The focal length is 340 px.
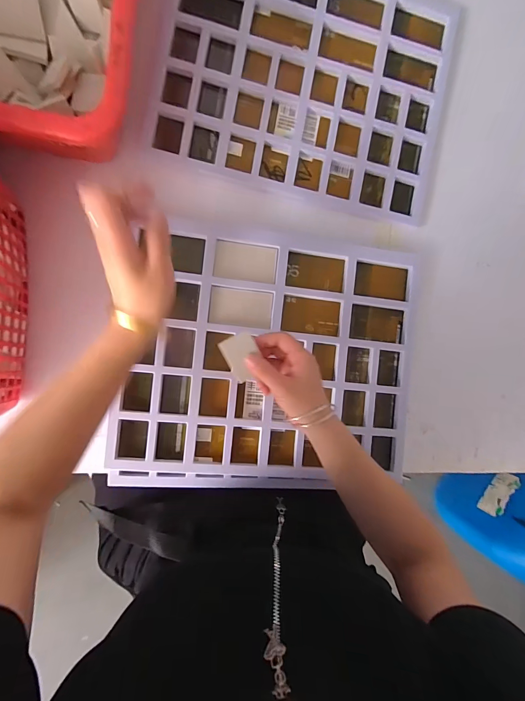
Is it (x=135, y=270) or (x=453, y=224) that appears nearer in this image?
(x=135, y=270)

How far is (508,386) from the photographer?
0.558 meters

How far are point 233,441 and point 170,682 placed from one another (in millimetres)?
258

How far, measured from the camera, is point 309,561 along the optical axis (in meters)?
0.411

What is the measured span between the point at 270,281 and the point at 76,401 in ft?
0.963

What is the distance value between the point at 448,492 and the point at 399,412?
878mm

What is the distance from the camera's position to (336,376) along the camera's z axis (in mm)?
496

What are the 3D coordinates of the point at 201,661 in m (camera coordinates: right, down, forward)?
(-0.064, 0.330, 0.344)

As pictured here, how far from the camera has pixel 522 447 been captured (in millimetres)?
537

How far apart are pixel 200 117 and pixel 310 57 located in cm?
18.8

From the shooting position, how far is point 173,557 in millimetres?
407

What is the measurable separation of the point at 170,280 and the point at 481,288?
62.8 centimetres

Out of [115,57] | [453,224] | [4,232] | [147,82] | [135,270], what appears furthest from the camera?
[453,224]

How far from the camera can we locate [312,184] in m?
0.526

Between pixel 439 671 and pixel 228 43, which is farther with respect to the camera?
pixel 228 43

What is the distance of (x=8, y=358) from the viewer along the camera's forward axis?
419mm

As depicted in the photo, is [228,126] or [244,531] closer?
[244,531]

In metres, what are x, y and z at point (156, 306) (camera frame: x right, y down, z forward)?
(-0.098, -0.040, 0.321)

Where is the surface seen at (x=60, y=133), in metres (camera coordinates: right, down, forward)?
(-0.205, -0.220, 0.365)

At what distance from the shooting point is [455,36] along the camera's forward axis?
53.7 cm

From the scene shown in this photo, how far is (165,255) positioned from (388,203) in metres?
0.380

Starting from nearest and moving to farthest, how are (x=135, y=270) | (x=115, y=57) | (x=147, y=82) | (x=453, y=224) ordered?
(x=135, y=270) → (x=115, y=57) → (x=147, y=82) → (x=453, y=224)

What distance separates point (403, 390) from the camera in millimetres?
499
